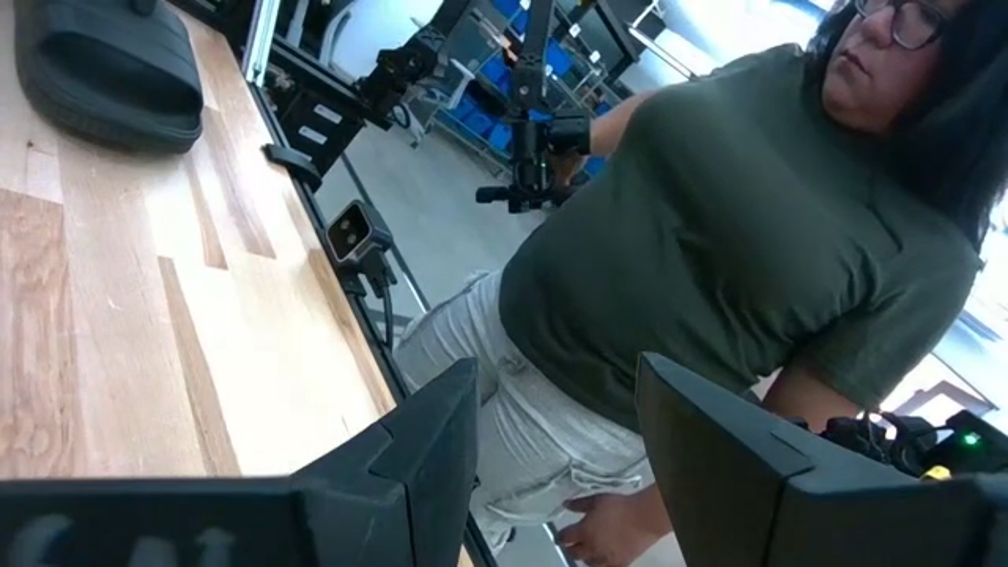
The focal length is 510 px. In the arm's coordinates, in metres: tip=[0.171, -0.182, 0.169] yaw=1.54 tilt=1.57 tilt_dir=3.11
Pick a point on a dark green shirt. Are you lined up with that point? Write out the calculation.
Dark green shirt: pixel (711, 251)
Where the gripper would land if it went straight down: below the picture
Error right in the picture ≈ 0.188 m
Error up in the picture ≈ 0.384 m
Picture right, in the arm's axes = (cos(yaw), sin(yaw)) = (cos(1.54), sin(1.54)) = (0.031, 1.000)
Picture up, in the arm's axes = (-sin(yaw), cos(yaw)) = (-1.000, 0.031)
Move = error right × picture right + error up × picture up = 0.188 × (0.031, 1.000) + 0.384 × (-1.000, 0.031) = (-0.378, 0.200) m
New position = tip + move = (0.171, -0.182) + (-0.378, 0.200) = (-0.207, 0.018) m
Distance to move = √((-0.378)² + 0.200²) = 0.428 m
Lined up (within 0.02 m)? 0.428 ≥ 0.02, so no
